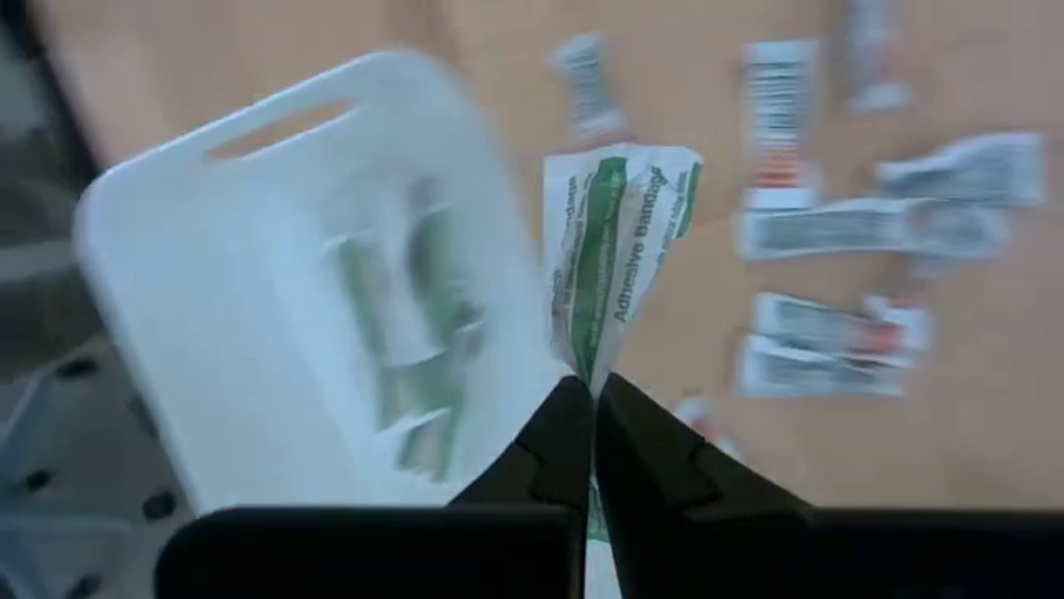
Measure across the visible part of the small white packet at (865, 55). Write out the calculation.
Actual size ~ 1.8 cm
Edge pixels: (846, 57), (897, 53)
Size in the image = sqrt((897 - 846)**2 + (57 - 53)**2) = 51 px
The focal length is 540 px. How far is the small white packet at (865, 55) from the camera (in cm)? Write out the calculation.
Distance from the camera = focal length * actual size / size in the image = 540 * 1.8 / 51 = 19.1 cm
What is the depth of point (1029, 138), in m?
0.19
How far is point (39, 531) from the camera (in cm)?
133.5
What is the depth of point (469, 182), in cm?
23.0
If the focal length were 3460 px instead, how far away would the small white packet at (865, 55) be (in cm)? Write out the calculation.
Distance from the camera = focal length * actual size / size in the image = 3460 * 1.8 / 51 = 122.1 cm
